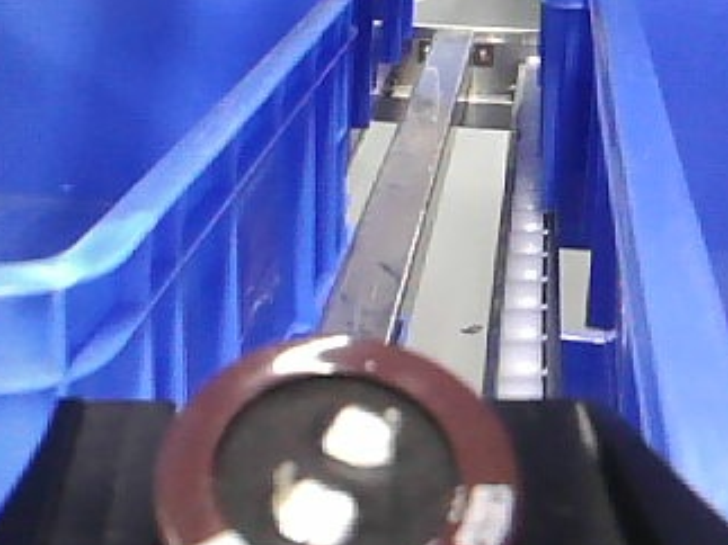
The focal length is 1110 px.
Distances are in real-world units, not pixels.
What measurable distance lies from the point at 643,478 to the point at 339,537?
0.027 metres

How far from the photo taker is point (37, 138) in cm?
68.5

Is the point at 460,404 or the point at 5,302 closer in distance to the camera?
the point at 460,404

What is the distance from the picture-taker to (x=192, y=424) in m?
0.093

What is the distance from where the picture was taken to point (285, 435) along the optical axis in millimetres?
93

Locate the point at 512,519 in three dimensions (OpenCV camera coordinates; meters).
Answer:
(0.011, 0.019, 0.089)

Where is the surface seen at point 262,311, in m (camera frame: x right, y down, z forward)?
(-0.045, 0.017, 0.492)

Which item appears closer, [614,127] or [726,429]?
[726,429]

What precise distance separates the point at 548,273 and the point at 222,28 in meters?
0.239

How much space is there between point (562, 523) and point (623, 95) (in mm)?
306

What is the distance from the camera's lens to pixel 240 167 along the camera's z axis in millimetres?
401

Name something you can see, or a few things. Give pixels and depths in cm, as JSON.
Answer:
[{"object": "cylindrical capacitor", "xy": [341, 498], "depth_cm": 8.9}, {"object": "roller track", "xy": [521, 257], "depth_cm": 67.4}, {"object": "empty blue bin", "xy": [59, 271], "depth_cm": 26.3}]

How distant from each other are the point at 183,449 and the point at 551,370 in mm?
482

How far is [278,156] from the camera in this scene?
0.468m

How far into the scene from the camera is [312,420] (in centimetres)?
9.5

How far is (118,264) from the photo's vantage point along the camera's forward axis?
0.275 m

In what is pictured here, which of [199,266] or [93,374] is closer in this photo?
[93,374]

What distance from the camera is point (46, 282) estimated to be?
0.852 feet
